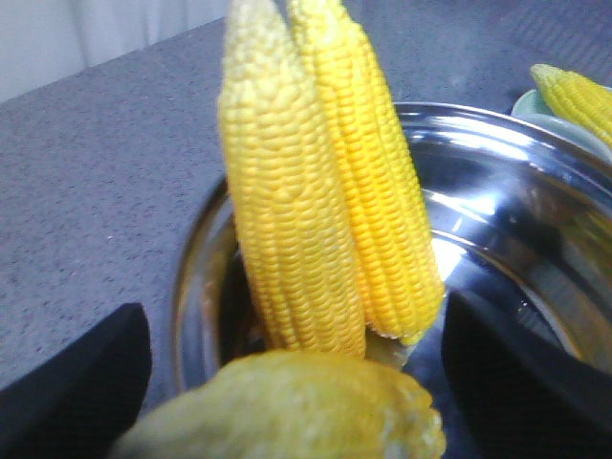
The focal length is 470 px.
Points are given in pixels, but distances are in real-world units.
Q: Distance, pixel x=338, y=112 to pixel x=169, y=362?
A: 0.119 metres
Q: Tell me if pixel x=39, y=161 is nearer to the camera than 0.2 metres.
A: no
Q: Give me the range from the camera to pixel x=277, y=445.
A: 0.088 metres
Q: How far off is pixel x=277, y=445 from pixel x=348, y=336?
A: 0.123 metres
